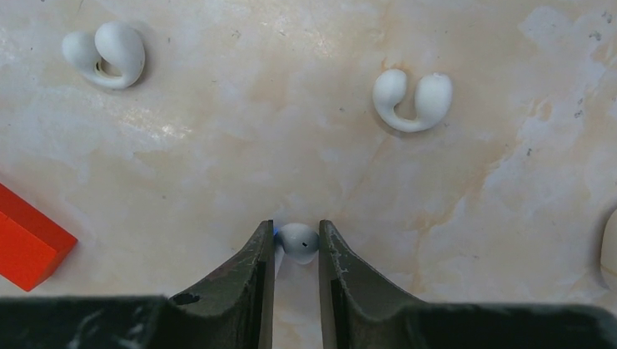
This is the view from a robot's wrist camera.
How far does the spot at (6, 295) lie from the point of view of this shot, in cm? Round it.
around 16 cm
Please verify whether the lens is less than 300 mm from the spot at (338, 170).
yes
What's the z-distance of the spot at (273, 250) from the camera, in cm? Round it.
around 14 cm
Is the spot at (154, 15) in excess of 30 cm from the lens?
no
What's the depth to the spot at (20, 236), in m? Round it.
around 0.14 m
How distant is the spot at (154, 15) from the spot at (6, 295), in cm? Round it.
around 15 cm
